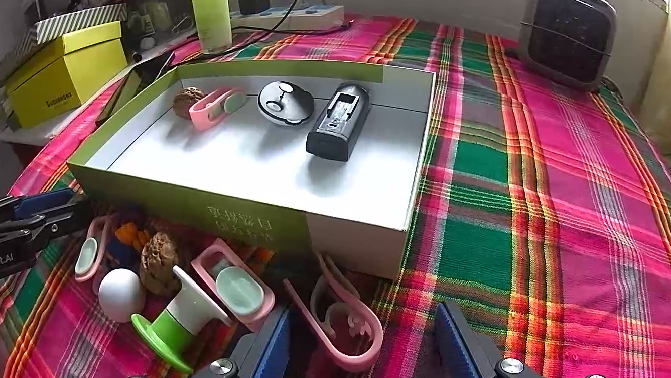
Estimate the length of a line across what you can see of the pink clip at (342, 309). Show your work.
Physical span ≈ 2.2 cm
Endpoints: (315, 331), (359, 297)
Span in pixels = √((359 − 315)² + (331 − 297)²) = 56 px
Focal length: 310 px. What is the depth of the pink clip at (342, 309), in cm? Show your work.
Distance = focal length × physical span / span in pixels = 310 × 2.2 / 56 = 12.2 cm
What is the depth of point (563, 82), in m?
0.29
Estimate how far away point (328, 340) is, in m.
0.11
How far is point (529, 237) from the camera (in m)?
0.15
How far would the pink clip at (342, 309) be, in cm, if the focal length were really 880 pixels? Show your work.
Distance = focal length × physical span / span in pixels = 880 × 2.2 / 56 = 34.6 cm
